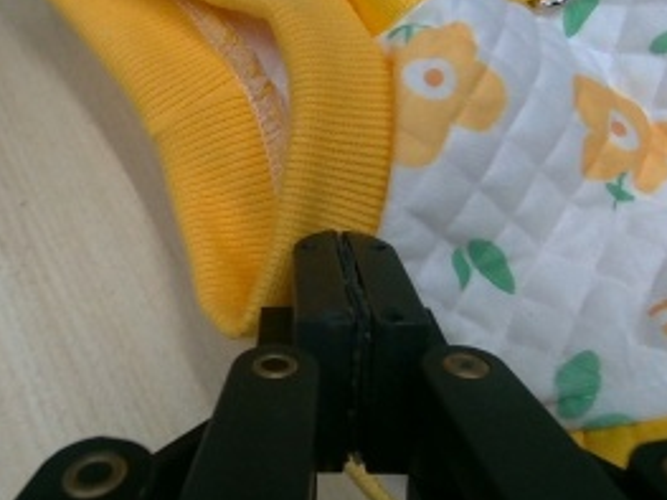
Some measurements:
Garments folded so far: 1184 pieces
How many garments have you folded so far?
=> 1184 pieces
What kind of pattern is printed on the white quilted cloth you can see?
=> It has a print of yellow-orange flowers and green leaves.
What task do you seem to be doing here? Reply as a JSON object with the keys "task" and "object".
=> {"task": "handling or grasping a cloth item", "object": "white quilted cloth item with yellow ribbed trim"}
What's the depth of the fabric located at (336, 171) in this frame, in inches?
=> 3.8
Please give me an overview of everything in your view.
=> A piece of clothing or similar cloth item lies on a pale, wood-look surface, with white quilted material and yellow ribbed trim. My black gripper reaches in from the bottom of the view, with its jaws close together at the edge of the trim.
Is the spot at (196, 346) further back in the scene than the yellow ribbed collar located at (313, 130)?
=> Yes
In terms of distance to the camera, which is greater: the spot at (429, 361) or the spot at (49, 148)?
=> spot at (49, 148)
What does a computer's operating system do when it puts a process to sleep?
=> It pauses the process so that it uses no processor time until it is woken, for example by a timer or some input.
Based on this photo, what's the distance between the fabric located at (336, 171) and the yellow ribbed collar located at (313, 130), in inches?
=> 0.3
